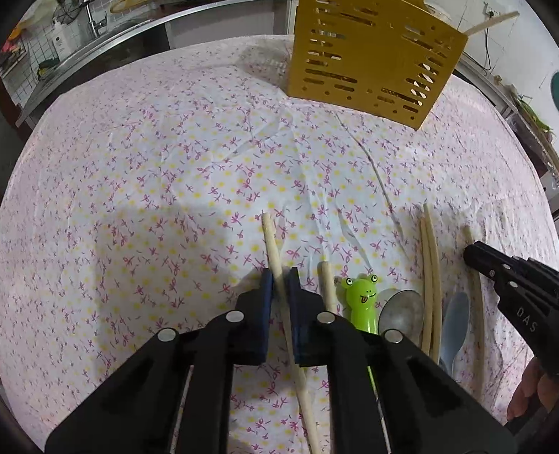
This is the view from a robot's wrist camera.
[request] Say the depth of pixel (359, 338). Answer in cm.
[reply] Roughly 6.5 centimetres
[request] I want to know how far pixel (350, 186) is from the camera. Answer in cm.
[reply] Roughly 15.1 centimetres
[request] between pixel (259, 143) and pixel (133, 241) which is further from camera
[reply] Pixel (259, 143)
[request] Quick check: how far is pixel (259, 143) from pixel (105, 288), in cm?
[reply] Roughly 15.4 centimetres
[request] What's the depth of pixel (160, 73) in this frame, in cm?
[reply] Roughly 20.0 centimetres
